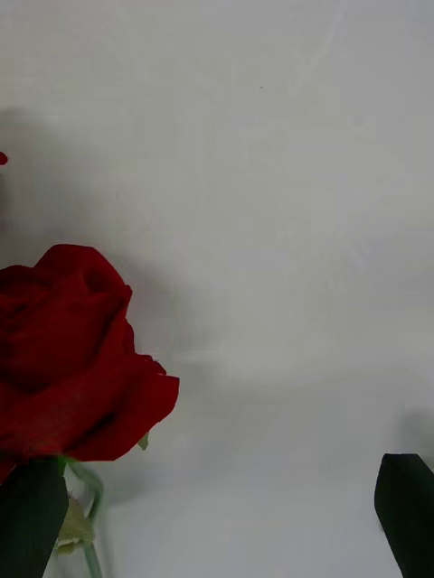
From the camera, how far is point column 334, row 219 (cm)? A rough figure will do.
roughly 16 cm
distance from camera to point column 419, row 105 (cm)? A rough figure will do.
roughly 15 cm
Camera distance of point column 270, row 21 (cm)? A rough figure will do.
roughly 13 cm
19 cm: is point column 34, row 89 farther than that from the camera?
no
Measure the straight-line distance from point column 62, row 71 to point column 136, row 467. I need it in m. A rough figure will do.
roughly 0.18 m
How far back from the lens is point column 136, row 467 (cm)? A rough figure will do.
roughly 18 cm
